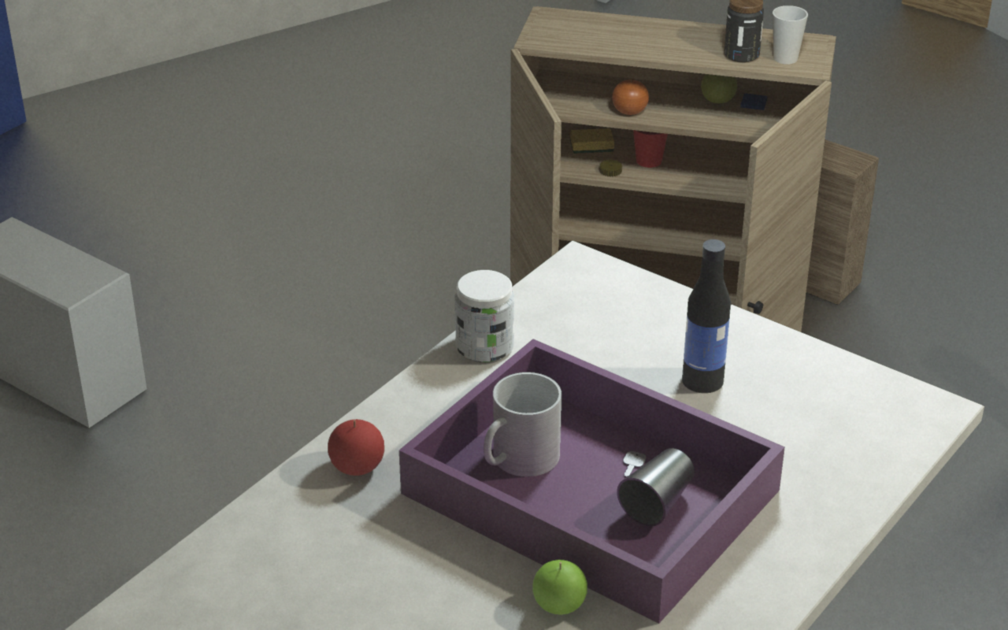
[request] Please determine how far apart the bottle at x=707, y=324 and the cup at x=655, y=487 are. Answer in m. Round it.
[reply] 0.3
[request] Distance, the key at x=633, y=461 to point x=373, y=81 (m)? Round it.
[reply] 3.0
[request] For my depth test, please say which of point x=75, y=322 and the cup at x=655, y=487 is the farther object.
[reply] point x=75, y=322
